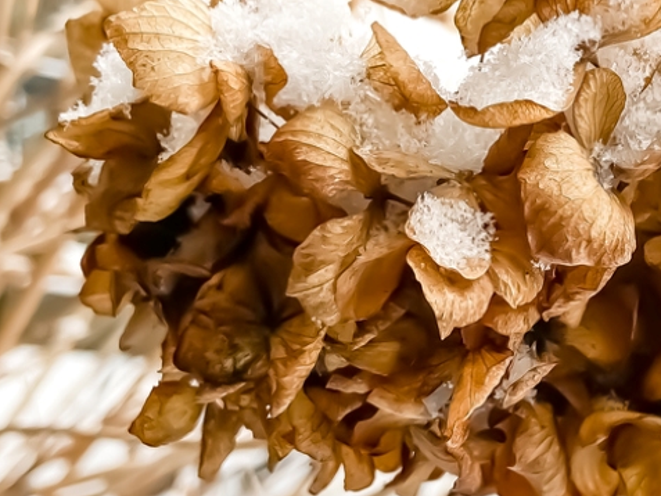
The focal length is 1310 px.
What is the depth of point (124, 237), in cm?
21.4
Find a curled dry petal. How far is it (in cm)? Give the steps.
Pixel: (573, 208)
Endpoints: (532, 143), (610, 266)
Size in the image = sqrt((610 - 532)^2 + (266 - 143)^2) = 146 px
Actual size: about 2.1 cm
Depth = focal length * actual size / size in the image = 1310 * 2.1 / 146 = 18.8 cm
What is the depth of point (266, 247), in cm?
21.0
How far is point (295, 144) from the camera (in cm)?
19.1
